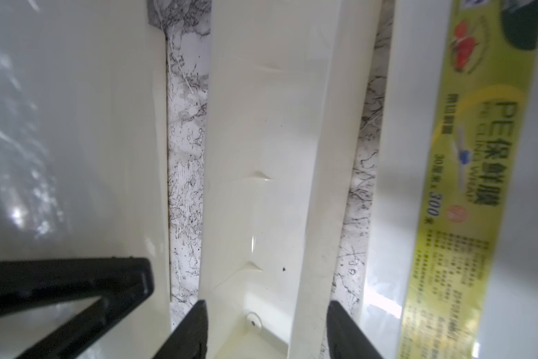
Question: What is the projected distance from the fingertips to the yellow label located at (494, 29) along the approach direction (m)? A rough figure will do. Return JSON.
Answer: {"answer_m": 0.05}

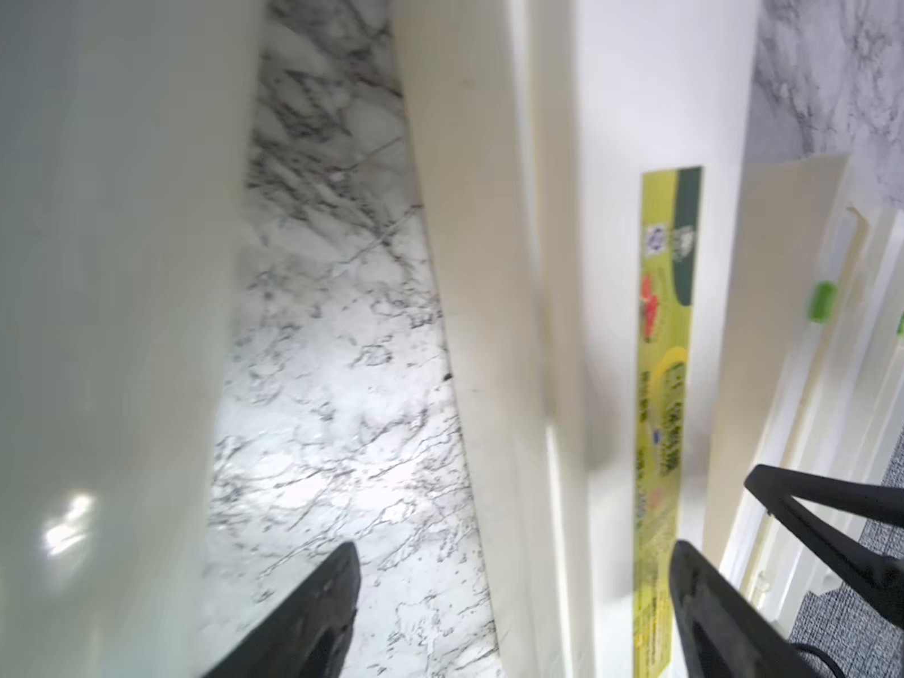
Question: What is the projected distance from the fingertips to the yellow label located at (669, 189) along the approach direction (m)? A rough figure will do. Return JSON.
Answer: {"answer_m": 0.04}

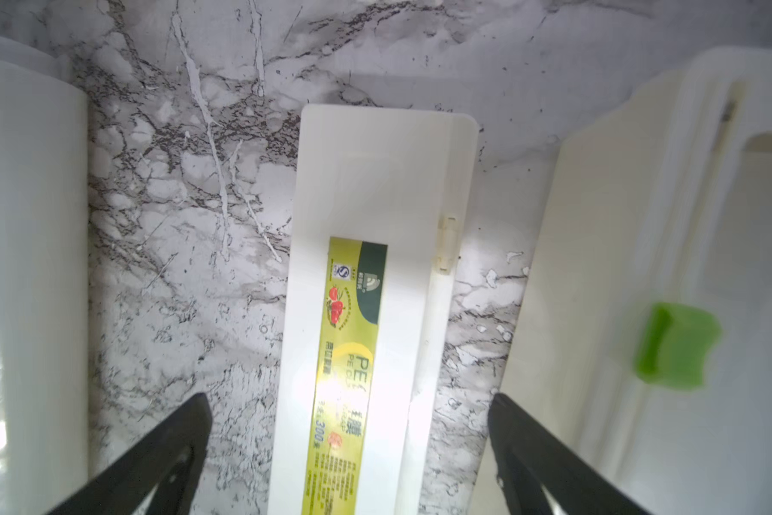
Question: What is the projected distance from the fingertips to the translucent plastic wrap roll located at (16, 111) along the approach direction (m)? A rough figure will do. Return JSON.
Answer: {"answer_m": 0.12}

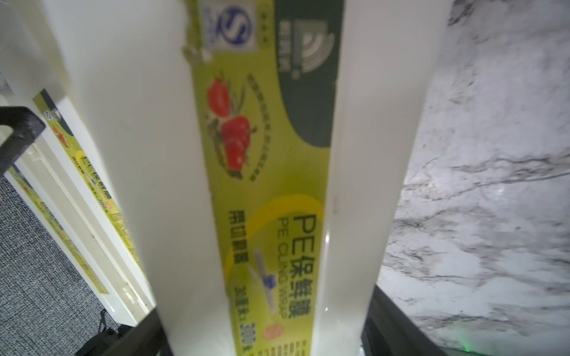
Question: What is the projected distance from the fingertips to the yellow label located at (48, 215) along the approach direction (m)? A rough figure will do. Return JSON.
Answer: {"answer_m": 0.13}

